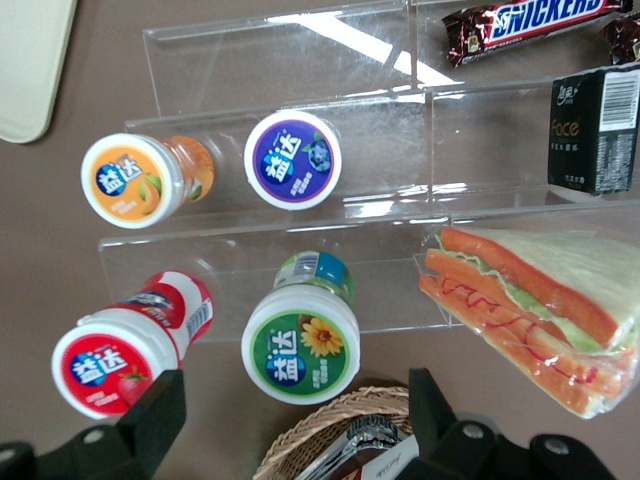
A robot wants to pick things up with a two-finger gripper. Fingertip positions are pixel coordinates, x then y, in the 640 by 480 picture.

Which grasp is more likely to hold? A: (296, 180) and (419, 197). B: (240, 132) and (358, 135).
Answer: B

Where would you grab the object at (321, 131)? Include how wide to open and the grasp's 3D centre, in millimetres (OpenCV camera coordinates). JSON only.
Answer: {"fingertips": [[276, 98], [320, 215]], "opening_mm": 77, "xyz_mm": [-16, -51, 242]}

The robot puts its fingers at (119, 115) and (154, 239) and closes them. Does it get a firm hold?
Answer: Yes

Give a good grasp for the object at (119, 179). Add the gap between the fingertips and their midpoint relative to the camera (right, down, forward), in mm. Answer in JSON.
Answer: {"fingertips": [[133, 117], [166, 234]], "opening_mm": 77, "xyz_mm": [-113, -41, 250]}

